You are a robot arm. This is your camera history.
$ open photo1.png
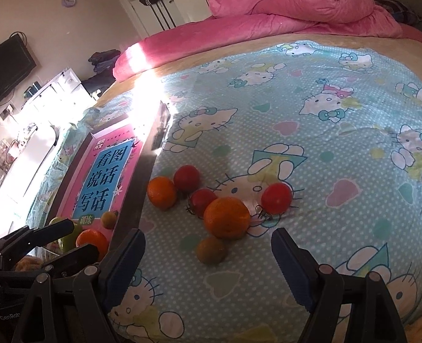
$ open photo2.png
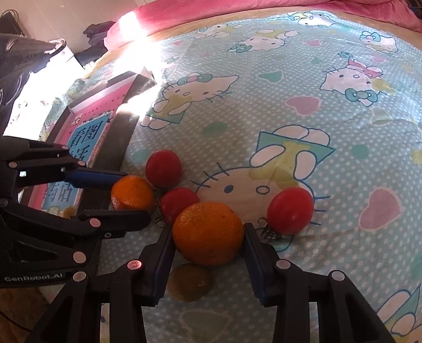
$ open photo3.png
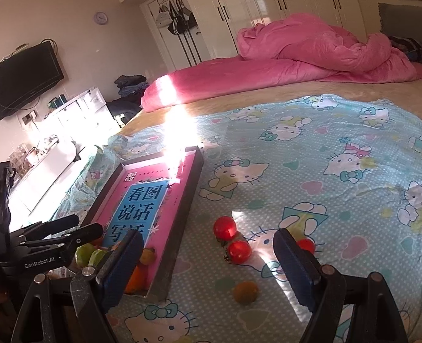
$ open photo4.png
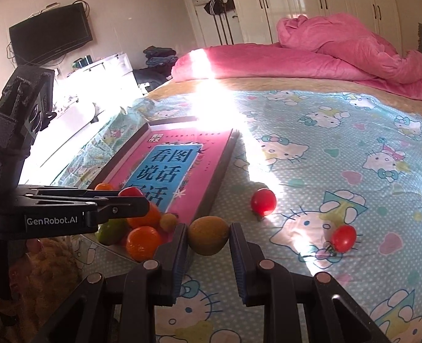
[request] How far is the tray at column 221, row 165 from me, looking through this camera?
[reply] 27.2 cm or so.
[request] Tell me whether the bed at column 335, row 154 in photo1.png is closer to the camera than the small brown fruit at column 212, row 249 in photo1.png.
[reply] nope
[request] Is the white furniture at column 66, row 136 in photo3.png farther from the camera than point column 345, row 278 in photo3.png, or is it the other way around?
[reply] That's the white furniture at column 66, row 136 in photo3.png.
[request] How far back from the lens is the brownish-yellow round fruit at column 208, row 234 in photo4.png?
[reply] Somewhere near 10.7 cm.
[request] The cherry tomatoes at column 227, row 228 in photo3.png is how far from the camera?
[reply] It's 23.5 cm away.
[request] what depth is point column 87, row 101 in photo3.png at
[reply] The camera is 129.4 cm from point column 87, row 101 in photo3.png.
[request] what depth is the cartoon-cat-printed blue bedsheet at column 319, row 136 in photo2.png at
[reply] Close to 13.7 cm.
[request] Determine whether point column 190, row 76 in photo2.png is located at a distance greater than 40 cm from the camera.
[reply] nope
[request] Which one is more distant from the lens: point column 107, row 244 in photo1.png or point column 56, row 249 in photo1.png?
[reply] Point column 56, row 249 in photo1.png, it's more distant.
